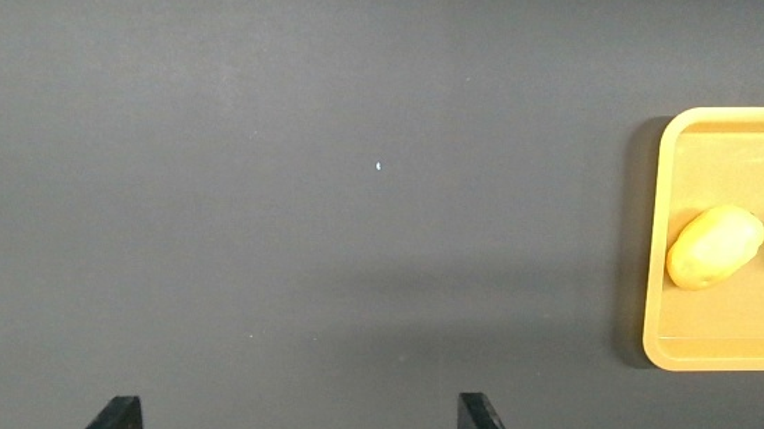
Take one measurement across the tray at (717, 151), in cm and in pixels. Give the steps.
Actual span ≈ 26.3 cm
Opposite edges: (710, 107), (710, 369)
Span in the image = 369 - 107 = 262 px
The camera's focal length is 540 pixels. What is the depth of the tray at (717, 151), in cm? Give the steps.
Depth = focal length * actual span / span in the image = 540 * 26.3 / 262 = 54.2 cm
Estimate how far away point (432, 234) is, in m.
0.555
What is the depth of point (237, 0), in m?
0.520
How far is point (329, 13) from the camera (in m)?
0.522
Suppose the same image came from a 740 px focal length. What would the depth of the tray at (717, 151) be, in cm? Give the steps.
Depth = focal length * actual span / span in the image = 740 * 26.3 / 262 = 74.3 cm
